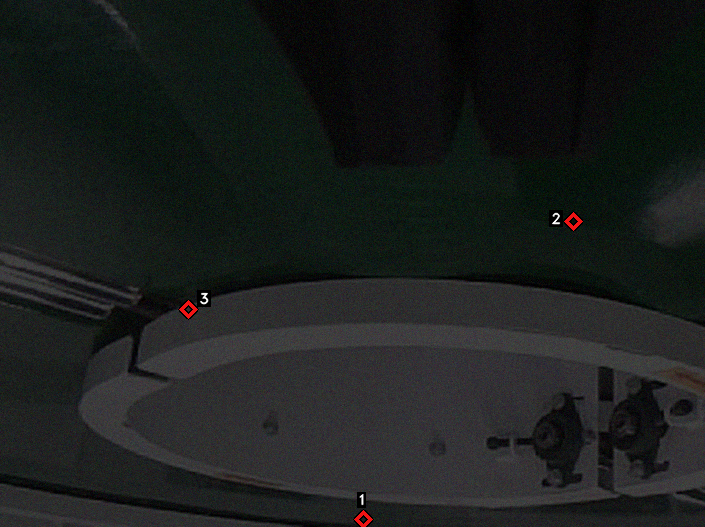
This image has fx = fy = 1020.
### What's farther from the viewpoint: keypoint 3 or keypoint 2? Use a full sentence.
Of keypoint 3 and keypoint 2, the more remote from the camera is keypoint 3.

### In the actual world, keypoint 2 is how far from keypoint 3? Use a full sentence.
As the crow flies, keypoint 2 to keypoint 3 is 0.277 m.

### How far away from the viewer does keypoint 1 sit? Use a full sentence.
The camera is separated from keypoint 1 by 1.501 m.

